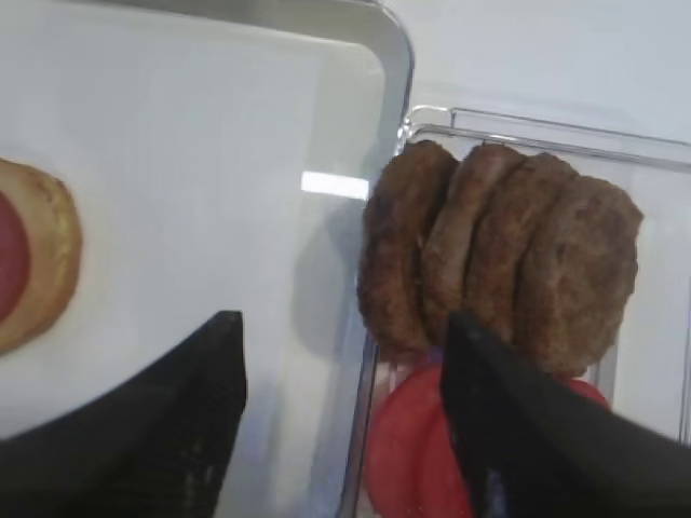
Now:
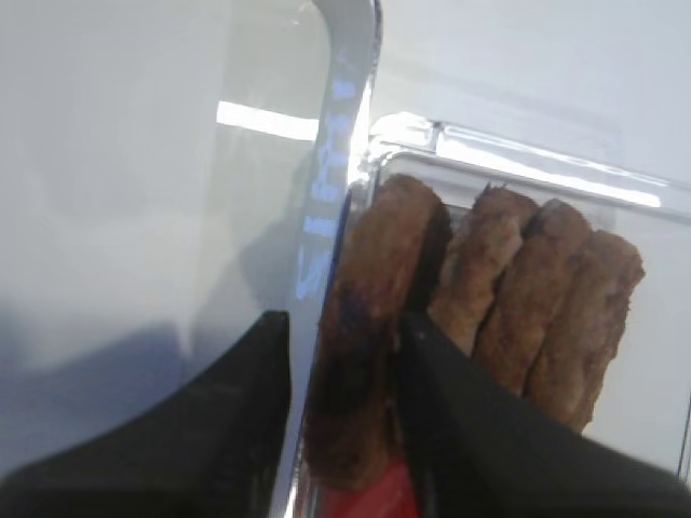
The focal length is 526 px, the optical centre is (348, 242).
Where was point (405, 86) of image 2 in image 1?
[442, 96]
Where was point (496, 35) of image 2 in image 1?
[512, 53]
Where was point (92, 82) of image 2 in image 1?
[232, 111]
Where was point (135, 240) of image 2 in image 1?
[258, 209]
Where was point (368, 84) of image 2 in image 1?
[408, 92]
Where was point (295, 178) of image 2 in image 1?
[363, 164]
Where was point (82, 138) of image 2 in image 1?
[226, 146]
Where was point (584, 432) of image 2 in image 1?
[623, 367]
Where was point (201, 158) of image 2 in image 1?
[299, 154]
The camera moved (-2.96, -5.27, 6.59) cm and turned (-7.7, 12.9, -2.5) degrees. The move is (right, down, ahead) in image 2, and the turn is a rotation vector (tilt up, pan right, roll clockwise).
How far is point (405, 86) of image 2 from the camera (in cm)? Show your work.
Same point in image 1: (442, 96)
Lens distortion: small
With the camera's turn undone = (442, 96) rotated by (7.7, -12.9, 2.5) degrees = (332, 21)
Parallax in x = 332 - 405 = -73 px
Pixels from centre = 332 - 348 = -16 px
Depth = (focal length * move right - pixels from centre * move ahead) / parallax = (526 * (-2.96) - (-16) * 6.59) / (-73) = (-1556.96 - (-105.44)) / (-73) = -1451.52 / (-73) = 19.9 cm
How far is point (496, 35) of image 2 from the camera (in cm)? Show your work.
Same point in image 1: (512, 53)
Lens distortion: small
With the camera's turn undone = (512, 53) rotated by (7.7, -12.9, 2.5) degrees = (404, -15)
Parallax in x = 404 - 496 = -92 px
Pixels from centre = 404 - 348 = 56 px
Depth = (focal length * move right - pixels from centre * move ahead) / parallax = (526 * (-2.96) - 56 * 6.59) / (-92) = (-1556.96 - 369.04) / (-92) = -1926 / (-92) = 20.9 cm
